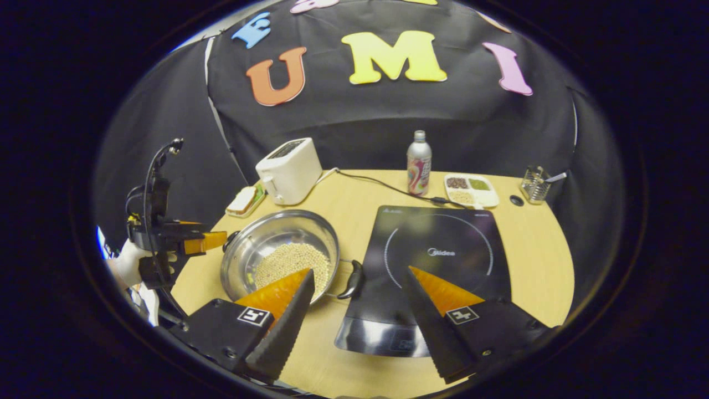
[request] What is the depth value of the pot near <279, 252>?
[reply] Approx. 37.6 centimetres.
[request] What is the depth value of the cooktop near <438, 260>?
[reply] Approx. 27.4 centimetres.
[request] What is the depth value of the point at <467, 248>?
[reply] Approx. 27.7 centimetres.
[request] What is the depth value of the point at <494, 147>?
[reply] Approx. 52.4 centimetres.
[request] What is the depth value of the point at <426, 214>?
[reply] Approx. 36.9 centimetres.
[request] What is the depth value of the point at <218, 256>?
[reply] Approx. 43.7 centimetres.
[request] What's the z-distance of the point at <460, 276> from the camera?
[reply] Approx. 23.8 centimetres.
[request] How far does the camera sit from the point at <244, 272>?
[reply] Approx. 31.7 centimetres.
